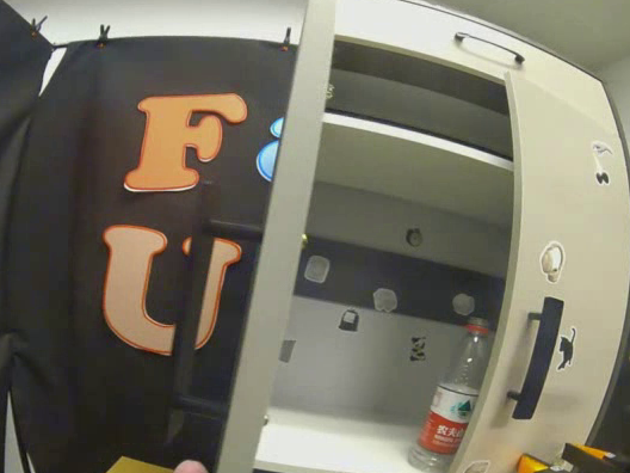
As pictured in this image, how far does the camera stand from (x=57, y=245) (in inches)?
28.68

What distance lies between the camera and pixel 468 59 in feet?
1.525

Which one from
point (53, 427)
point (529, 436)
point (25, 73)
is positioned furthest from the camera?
point (25, 73)

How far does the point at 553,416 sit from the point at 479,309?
341 mm

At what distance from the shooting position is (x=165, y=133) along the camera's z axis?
0.841m

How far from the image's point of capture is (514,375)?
14.24 inches

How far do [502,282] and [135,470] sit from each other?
92.1cm

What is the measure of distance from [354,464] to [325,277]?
0.371 meters

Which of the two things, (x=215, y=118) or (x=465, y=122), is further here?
(x=215, y=118)

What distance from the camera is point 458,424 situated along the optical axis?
1.258 ft

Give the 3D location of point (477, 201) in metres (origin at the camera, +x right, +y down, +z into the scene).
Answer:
(0.286, -0.080, 0.628)

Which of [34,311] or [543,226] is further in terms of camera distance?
[34,311]

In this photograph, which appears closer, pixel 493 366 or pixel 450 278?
pixel 493 366

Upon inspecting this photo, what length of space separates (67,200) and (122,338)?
39.9 cm

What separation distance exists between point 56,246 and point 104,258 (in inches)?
4.95

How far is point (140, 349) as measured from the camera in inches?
28.67

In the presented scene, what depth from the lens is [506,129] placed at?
2.007 ft

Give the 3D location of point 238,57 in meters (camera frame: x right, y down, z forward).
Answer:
(-0.176, -0.563, 0.927)

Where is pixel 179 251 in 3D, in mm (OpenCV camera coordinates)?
(-289, 31, 784)

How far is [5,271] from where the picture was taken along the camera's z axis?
648 millimetres

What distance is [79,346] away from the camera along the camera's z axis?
706 mm

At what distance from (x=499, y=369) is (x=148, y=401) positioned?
2.355 feet

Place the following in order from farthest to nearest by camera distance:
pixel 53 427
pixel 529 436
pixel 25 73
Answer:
pixel 25 73 → pixel 53 427 → pixel 529 436
